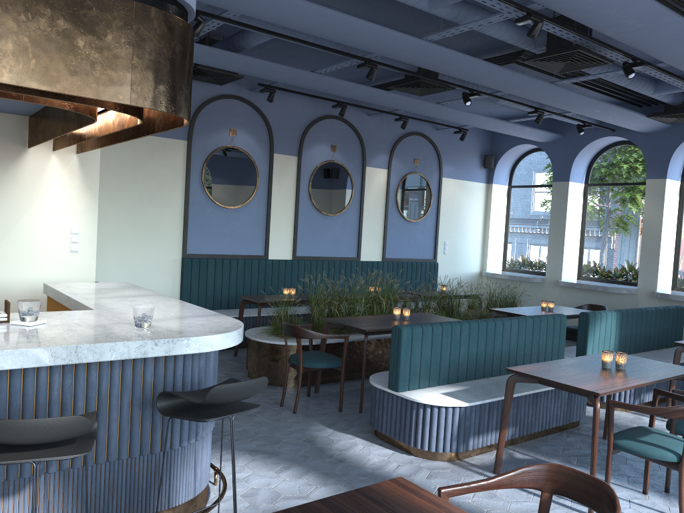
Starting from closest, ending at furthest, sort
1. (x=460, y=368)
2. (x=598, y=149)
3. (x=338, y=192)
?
(x=460, y=368) < (x=338, y=192) < (x=598, y=149)

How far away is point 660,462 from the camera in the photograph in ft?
11.6

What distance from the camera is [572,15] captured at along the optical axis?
4.55m

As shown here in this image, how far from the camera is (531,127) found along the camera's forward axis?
9.61 m

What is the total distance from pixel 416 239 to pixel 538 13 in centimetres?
587

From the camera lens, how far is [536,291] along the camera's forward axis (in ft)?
34.6

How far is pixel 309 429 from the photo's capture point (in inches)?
191

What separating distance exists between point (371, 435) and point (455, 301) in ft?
11.7

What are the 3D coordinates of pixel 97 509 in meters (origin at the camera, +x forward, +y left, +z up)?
(2.86, 1.18, -1.22)

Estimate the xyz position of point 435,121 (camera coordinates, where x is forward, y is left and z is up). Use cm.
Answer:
(1046, -166, 238)

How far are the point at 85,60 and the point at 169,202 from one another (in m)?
5.01

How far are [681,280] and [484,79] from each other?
502 centimetres

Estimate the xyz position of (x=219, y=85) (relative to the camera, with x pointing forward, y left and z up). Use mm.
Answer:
(7648, 1582, 2212)

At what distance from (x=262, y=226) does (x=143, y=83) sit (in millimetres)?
5603

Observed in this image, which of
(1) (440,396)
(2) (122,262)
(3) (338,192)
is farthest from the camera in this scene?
(3) (338,192)

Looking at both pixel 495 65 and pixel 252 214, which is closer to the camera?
pixel 495 65

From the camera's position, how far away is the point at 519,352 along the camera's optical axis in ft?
17.5

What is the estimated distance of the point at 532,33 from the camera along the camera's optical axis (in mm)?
4725

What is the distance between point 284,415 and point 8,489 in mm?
2767

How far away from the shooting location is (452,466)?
14.0 feet

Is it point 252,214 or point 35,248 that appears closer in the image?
point 35,248

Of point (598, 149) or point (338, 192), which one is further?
point (598, 149)

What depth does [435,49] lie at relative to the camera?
5738mm
